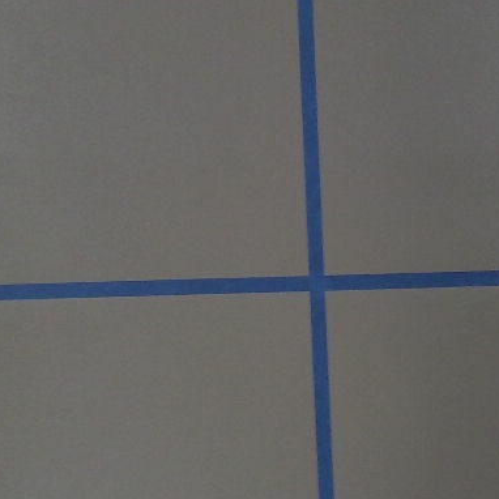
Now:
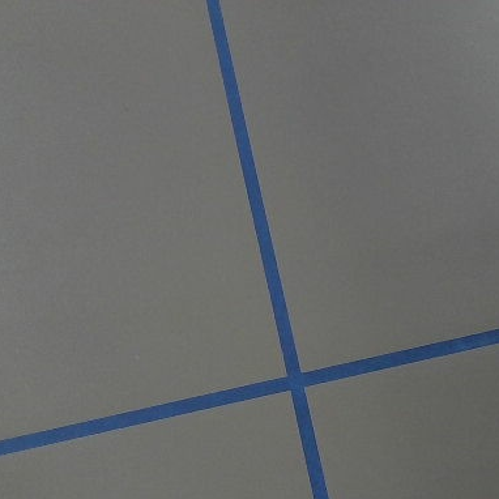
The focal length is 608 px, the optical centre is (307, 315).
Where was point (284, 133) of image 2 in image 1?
out of view
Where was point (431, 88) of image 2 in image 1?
out of view
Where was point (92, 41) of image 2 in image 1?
out of view
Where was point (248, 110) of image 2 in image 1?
out of view
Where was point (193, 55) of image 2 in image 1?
out of view
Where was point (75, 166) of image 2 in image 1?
out of view
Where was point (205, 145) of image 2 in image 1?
out of view
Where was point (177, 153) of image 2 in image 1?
out of view
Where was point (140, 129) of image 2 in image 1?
out of view
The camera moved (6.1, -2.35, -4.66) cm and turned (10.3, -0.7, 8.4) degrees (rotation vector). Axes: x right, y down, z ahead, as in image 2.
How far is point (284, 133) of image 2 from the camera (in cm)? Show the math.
In image 1: out of view, so can't triangulate
Depth ≈ 45.6 cm
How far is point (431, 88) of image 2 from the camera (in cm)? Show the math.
In image 1: out of view, so can't triangulate
Depth ≈ 46.3 cm
